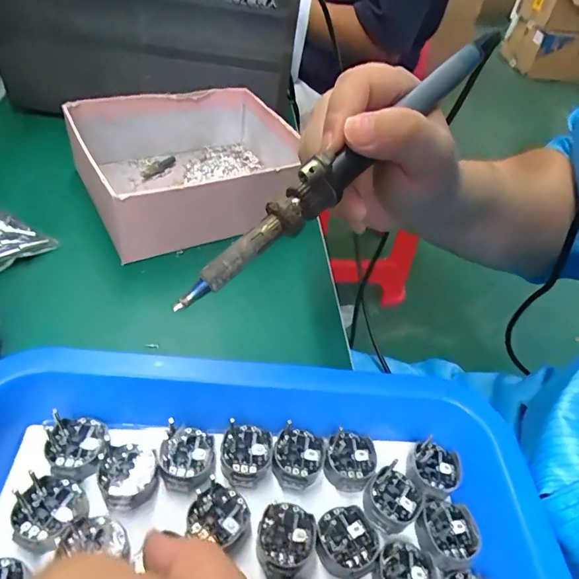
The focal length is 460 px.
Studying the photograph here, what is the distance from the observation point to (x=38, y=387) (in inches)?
8.59

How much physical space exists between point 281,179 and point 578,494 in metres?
0.258

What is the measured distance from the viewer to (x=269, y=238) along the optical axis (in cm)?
20.8

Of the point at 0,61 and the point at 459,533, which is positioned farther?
the point at 0,61

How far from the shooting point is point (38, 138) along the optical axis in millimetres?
401

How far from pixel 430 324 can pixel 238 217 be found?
0.985 m

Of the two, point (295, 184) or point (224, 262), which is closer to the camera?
point (224, 262)

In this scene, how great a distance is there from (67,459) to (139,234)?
14.9cm

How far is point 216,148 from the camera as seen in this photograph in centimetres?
43.1

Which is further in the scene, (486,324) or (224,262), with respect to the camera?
(486,324)

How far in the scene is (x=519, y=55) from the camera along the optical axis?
2.426m

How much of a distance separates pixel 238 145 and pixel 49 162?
0.552 feet

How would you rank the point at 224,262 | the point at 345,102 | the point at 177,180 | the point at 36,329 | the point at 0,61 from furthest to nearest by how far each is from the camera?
the point at 0,61, the point at 177,180, the point at 36,329, the point at 345,102, the point at 224,262

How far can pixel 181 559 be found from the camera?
0.149 meters

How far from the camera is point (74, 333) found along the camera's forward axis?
0.929 feet

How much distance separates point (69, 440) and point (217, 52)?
34.0 cm

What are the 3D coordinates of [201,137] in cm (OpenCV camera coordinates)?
(-8.1, -14.1, 42.3)

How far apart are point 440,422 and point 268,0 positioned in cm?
34.5

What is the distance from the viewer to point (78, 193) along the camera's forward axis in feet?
1.200

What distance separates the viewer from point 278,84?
1.377 ft

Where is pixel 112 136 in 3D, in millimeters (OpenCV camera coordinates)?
(-145, -125, 373)

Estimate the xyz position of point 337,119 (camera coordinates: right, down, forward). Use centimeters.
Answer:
(2.3, -8.2, 22.0)

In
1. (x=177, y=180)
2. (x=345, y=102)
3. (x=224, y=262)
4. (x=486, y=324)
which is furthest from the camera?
(x=486, y=324)
